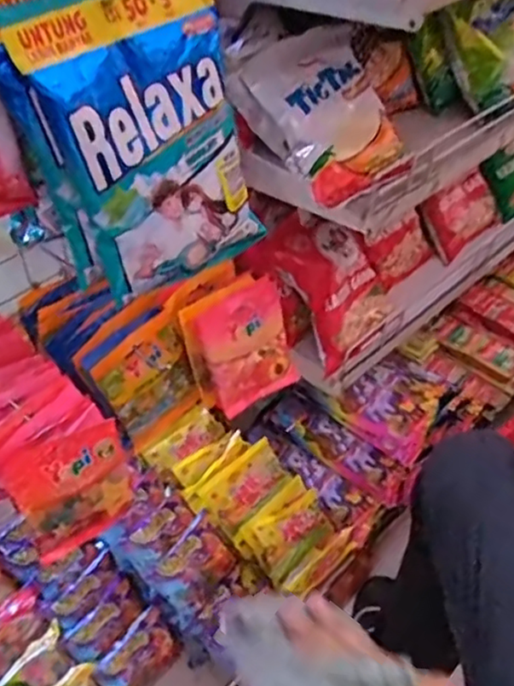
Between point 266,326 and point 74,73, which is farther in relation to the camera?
point 266,326

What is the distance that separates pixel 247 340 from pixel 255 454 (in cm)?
22.3

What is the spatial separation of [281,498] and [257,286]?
32.1 cm

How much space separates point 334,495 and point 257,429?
155mm

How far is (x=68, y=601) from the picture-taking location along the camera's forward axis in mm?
789

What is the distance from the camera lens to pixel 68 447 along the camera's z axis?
577mm

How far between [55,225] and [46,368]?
0.221m

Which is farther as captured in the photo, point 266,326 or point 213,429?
point 213,429

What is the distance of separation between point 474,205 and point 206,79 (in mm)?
682

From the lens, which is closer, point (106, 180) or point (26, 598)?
point (106, 180)

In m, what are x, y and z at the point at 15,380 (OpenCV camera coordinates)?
(-0.235, 0.037, 0.609)

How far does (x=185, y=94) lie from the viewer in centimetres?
39.9

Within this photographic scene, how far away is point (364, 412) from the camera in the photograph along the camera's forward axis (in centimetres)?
91.9

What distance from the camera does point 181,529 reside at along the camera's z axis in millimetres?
805

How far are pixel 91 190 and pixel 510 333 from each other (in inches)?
37.78

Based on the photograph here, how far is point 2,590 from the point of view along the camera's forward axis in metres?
0.789

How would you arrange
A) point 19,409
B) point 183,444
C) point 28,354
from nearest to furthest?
point 19,409 < point 28,354 < point 183,444

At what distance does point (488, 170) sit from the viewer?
99.6cm

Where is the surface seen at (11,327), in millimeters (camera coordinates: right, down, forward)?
(-262, -16, 668)

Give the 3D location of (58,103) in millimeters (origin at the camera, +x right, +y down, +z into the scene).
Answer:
(-113, -136, 357)

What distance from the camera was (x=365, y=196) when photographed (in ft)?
2.065

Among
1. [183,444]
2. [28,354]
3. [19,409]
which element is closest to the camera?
[19,409]

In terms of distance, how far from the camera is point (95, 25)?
1.189 ft
